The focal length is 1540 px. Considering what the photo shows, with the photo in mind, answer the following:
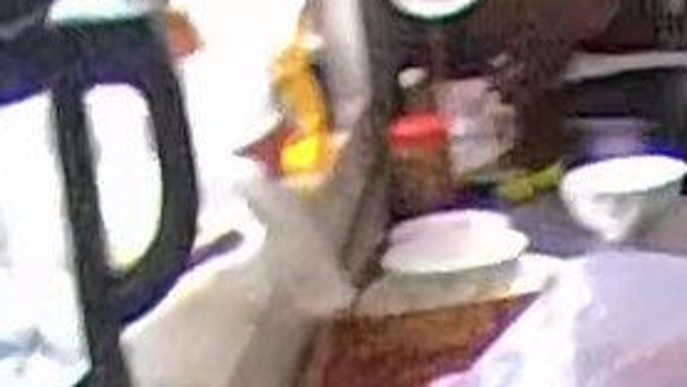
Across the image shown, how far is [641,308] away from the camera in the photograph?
0.761m

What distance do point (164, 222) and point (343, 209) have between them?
29.17 inches

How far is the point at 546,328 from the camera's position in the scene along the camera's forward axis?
2.573ft

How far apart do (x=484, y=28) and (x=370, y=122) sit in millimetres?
281

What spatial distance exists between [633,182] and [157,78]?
869 mm

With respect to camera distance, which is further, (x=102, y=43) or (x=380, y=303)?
(x=380, y=303)

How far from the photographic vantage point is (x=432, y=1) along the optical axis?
5.547ft

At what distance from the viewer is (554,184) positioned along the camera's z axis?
1616 millimetres

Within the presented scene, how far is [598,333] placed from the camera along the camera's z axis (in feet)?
2.481

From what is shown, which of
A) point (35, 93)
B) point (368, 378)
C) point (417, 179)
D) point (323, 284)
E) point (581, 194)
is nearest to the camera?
point (35, 93)

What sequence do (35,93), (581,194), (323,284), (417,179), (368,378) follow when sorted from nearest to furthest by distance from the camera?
(35,93), (323,284), (368,378), (581,194), (417,179)

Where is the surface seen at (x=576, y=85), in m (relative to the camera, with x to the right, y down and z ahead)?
(0.301, -0.140, 1.973)

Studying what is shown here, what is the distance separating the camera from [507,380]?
820mm

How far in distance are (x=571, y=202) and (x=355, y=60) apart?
29.0 cm

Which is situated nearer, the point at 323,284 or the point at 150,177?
the point at 150,177

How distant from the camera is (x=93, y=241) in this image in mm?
767

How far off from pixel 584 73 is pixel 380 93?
39.5cm

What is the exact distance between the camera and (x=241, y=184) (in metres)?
0.987

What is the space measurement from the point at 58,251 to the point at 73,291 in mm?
21

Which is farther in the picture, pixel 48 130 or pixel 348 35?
pixel 348 35

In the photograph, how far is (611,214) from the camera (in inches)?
59.36

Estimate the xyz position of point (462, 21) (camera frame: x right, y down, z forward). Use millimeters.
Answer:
(135, -196, 1745)

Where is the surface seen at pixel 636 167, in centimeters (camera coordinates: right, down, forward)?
(29.3, -2.6, 152.3)
